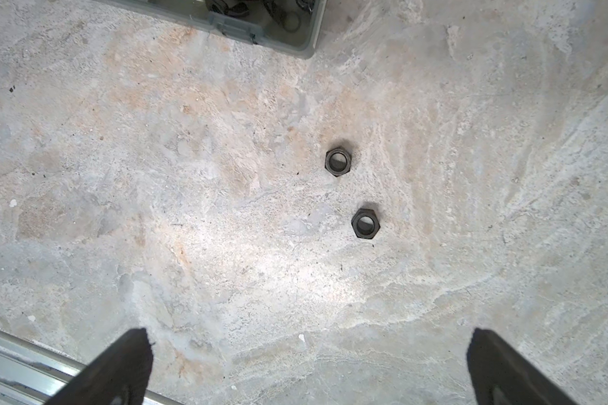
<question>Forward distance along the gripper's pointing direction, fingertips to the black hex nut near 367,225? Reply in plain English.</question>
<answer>The black hex nut near 367,225 is 0.155 m ahead.</answer>
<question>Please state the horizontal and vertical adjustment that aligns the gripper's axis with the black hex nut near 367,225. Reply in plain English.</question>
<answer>It's 0.052 m right and 0.077 m down in the gripper's frame.</answer>
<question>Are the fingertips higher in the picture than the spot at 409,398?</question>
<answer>Yes.</answer>
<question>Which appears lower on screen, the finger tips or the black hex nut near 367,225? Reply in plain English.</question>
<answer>The finger tips are lower in the shot.</answer>
